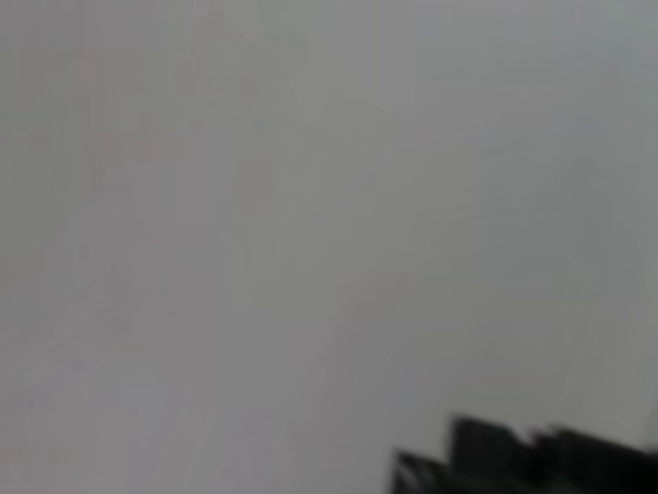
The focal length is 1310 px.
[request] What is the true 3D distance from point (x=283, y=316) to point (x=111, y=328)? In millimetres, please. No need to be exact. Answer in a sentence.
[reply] It's about 111 millimeters.
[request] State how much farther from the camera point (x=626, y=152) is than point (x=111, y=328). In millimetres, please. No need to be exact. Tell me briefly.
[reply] By about 323 millimeters.
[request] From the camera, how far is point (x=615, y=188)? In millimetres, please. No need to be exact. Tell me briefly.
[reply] Looks like 853 millimeters.
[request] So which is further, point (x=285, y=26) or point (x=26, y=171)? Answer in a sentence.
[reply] Point (x=285, y=26) is the more distant one.
